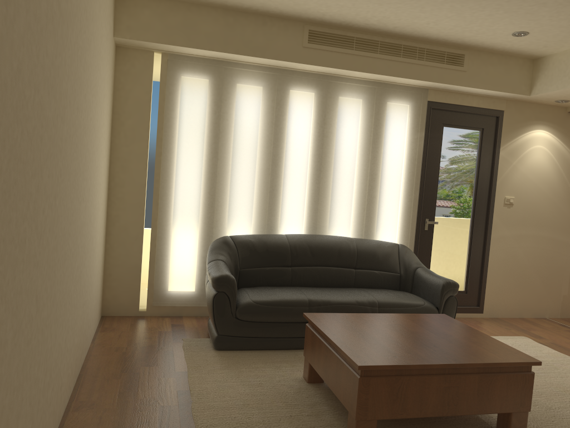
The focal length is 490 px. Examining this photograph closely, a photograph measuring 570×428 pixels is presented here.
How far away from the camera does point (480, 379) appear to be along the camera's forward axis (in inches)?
114

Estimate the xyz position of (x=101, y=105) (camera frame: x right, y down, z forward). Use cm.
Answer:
(-141, -83, 378)

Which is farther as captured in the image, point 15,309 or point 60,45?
point 60,45

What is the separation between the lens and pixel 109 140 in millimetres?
4626

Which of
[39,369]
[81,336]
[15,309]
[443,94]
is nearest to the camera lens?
[15,309]

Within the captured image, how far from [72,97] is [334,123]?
3.18 metres

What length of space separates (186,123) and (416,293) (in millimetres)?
2851

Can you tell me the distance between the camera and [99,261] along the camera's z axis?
4375 mm

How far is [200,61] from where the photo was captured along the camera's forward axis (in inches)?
191

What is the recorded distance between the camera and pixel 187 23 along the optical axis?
453 centimetres

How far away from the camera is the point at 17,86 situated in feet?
5.14

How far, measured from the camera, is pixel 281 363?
3918 millimetres

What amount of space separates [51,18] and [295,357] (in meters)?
3.06

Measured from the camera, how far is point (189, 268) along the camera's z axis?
4.99 metres

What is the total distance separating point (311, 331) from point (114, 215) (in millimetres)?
2384

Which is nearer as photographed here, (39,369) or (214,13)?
(39,369)

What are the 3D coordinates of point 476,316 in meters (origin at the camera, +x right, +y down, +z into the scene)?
(2.29, 1.22, 5.91)

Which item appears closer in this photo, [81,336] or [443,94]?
[81,336]

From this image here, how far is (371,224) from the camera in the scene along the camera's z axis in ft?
17.9

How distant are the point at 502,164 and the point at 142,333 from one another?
4417mm

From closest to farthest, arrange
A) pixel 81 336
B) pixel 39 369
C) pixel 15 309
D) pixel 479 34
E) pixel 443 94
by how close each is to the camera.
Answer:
pixel 15 309, pixel 39 369, pixel 81 336, pixel 479 34, pixel 443 94

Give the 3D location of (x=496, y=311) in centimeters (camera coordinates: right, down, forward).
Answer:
(256, 118, 598)

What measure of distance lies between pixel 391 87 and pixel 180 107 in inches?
89.4
